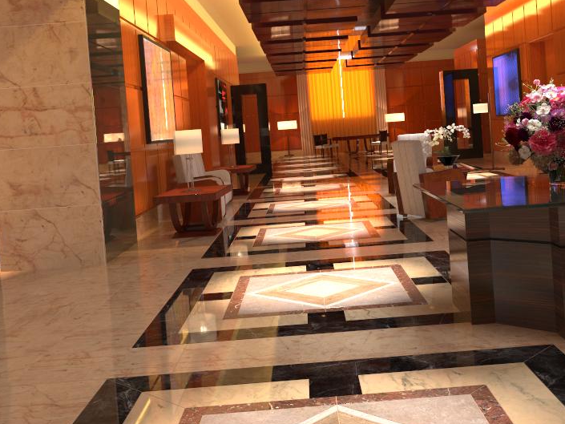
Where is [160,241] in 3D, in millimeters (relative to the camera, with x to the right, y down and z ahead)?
(-1411, 337, 8392)

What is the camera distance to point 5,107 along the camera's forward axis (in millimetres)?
7001

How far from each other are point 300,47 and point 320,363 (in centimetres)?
1539

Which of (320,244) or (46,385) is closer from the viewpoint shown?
(46,385)

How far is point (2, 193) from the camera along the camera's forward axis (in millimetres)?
7104

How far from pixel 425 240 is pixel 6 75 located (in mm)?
4425

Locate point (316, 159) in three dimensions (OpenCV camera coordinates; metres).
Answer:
(1.24, -1.87, 25.37)

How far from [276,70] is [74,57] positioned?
1825 centimetres

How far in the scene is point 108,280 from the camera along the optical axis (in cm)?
631

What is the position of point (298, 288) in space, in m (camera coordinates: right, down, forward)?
(0.12, 0.57, 5.41)

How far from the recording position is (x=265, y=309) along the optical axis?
487 centimetres

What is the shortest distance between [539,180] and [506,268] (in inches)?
35.3

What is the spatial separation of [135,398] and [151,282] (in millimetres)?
2697

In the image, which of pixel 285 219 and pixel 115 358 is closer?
pixel 115 358

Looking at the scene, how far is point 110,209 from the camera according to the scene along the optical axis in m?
7.41

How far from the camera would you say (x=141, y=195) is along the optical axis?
9021mm

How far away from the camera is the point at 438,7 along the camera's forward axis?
42.7 feet

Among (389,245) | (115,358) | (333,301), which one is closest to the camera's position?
(115,358)

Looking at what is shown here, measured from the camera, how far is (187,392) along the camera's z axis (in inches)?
136

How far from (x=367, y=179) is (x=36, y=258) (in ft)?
29.2

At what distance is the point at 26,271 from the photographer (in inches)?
280

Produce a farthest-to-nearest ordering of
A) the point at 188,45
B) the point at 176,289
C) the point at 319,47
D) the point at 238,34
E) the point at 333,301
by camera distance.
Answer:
the point at 238,34 → the point at 319,47 → the point at 188,45 → the point at 176,289 → the point at 333,301

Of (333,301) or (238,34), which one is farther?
(238,34)
